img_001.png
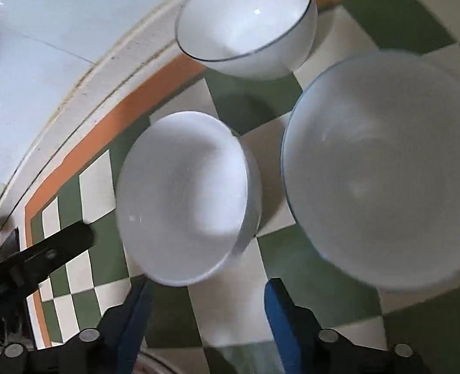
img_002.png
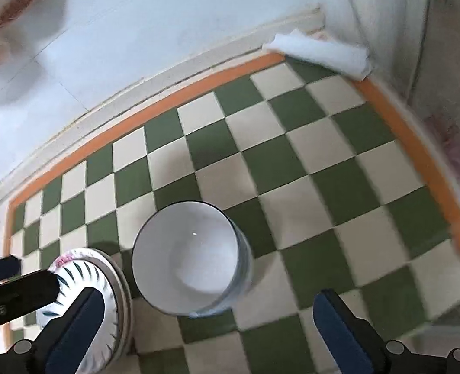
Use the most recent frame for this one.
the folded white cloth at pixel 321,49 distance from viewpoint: 402 millimeters
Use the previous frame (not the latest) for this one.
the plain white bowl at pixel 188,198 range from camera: 203 millimeters
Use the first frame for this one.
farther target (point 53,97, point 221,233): point 53,97
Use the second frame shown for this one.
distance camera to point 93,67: 438 millimeters
